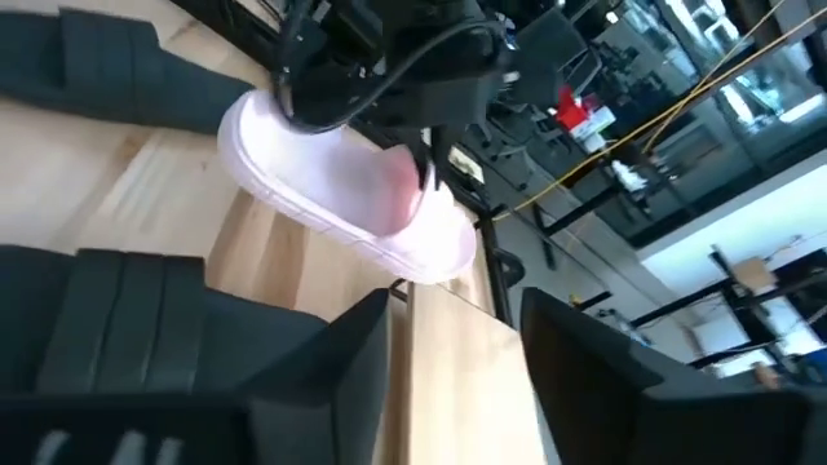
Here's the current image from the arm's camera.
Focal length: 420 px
**With x increasing rightward, is the step dx from the black slide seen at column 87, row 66 to the image centre positive?**
Yes.

**Suppose a hand presses on the camera-view left side of the black slide and shoves it sideways; will the black slide go away from the gripper or toward the gripper?**
Toward the gripper.

